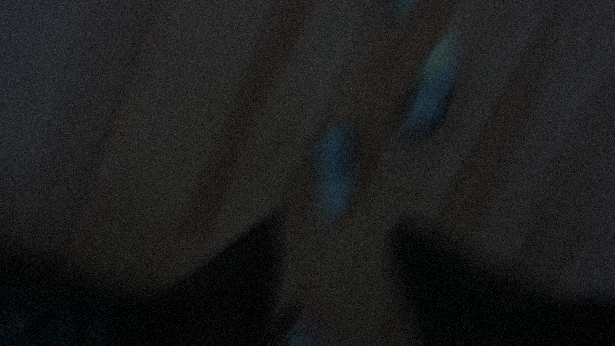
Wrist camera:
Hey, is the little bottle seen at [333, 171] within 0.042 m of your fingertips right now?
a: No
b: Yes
a: No
